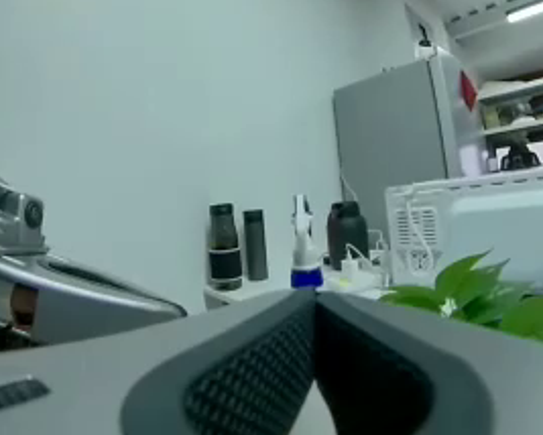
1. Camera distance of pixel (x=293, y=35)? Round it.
Around 120 cm
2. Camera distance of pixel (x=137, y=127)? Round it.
Around 82 cm
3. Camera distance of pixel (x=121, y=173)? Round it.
Around 81 cm
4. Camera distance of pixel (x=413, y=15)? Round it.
Around 160 cm
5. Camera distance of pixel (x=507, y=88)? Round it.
Around 271 cm
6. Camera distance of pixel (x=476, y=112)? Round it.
Around 120 cm
